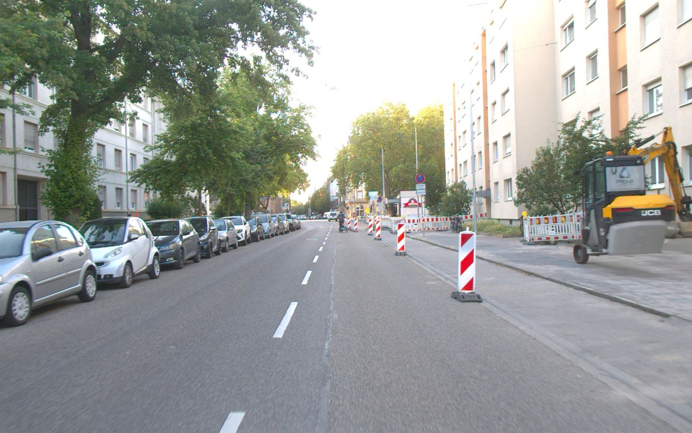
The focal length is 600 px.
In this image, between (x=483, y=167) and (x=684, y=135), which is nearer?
(x=684, y=135)

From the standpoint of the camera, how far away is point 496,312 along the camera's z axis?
9.43m

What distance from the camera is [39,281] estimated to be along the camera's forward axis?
370 inches

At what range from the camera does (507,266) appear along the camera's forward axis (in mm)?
16464

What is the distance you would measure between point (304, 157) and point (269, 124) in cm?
663

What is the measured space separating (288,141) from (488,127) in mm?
25271

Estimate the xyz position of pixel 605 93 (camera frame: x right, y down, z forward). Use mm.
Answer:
(12521, -5632, 28698)

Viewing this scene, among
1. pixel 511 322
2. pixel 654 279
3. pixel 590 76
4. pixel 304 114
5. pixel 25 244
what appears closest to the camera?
pixel 511 322

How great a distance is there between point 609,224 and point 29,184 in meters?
34.6

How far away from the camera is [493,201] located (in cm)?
4440

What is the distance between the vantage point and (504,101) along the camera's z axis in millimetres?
40478

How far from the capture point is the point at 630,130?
25.9m

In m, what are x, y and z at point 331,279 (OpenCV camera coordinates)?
(-0.36, 1.46, 14.59)

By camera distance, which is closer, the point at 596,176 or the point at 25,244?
the point at 25,244

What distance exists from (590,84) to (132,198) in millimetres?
38324

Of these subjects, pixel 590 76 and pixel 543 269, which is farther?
pixel 590 76

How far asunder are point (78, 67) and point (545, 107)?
27.0m

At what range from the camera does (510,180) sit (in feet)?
131

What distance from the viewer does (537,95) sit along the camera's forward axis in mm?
36539

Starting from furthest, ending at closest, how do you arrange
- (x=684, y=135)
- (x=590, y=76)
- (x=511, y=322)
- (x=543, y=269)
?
1. (x=590, y=76)
2. (x=684, y=135)
3. (x=543, y=269)
4. (x=511, y=322)

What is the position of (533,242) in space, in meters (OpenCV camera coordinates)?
(7.52, 0.99, 23.94)

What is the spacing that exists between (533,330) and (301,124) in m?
58.6

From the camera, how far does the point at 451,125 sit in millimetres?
68708
